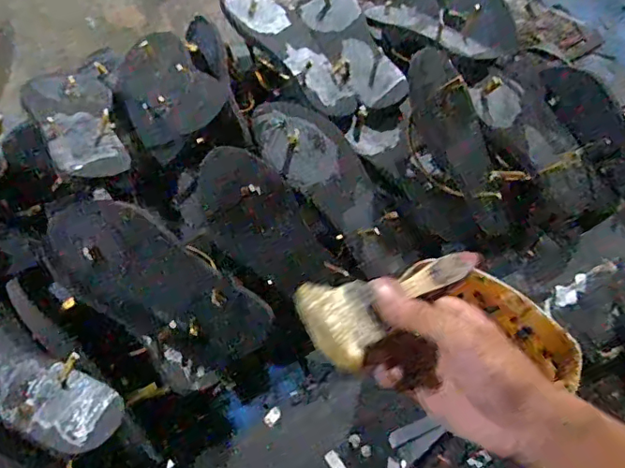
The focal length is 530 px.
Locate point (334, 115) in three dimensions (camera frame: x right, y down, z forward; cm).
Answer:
(2.6, -14.3, 63.4)

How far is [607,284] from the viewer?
626mm

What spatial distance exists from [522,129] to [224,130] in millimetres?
363

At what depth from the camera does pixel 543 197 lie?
0.646 metres

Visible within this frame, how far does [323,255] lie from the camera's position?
58.8cm

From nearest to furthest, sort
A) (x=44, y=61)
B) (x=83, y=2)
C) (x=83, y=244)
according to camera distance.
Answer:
1. (x=83, y=244)
2. (x=44, y=61)
3. (x=83, y=2)

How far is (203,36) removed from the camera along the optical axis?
2.150ft

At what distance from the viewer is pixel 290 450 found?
55.9 centimetres

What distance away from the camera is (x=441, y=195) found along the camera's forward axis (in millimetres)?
636

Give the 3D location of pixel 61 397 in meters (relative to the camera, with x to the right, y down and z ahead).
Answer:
(-0.223, 0.145, 0.467)

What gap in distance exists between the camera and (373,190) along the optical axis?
62.5 centimetres

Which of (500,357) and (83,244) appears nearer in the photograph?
(500,357)

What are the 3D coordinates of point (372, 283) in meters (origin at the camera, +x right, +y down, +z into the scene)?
(0.039, 0.032, 0.346)

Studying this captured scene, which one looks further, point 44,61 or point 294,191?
point 44,61

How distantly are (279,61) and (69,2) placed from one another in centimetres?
43.1

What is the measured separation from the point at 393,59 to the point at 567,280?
35.1 centimetres

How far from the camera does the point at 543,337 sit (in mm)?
537

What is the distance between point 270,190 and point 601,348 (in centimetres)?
41.1

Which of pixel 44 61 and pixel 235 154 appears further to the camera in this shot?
pixel 44 61

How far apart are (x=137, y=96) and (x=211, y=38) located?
0.130 m

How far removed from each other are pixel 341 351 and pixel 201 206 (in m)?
0.311

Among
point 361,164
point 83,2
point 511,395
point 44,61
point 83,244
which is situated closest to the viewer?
point 511,395

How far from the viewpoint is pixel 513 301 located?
0.552 meters
